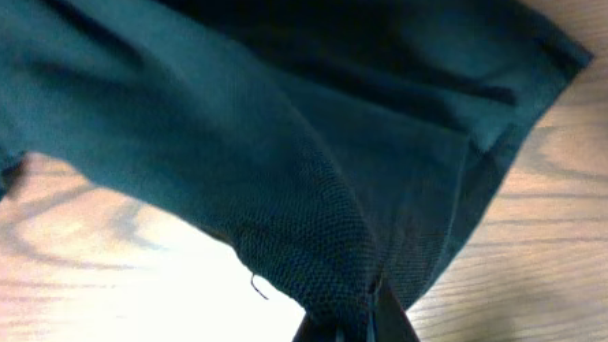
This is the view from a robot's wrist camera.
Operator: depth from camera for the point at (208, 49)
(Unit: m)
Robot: 0.327 m
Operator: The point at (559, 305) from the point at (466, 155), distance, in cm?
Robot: 14.2 cm
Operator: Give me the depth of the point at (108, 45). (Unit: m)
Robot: 0.341 m
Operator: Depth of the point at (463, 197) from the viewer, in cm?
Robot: 33.0 cm
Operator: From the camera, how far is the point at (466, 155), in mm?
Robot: 330 mm
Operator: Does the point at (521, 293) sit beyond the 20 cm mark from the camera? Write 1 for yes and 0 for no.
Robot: 1
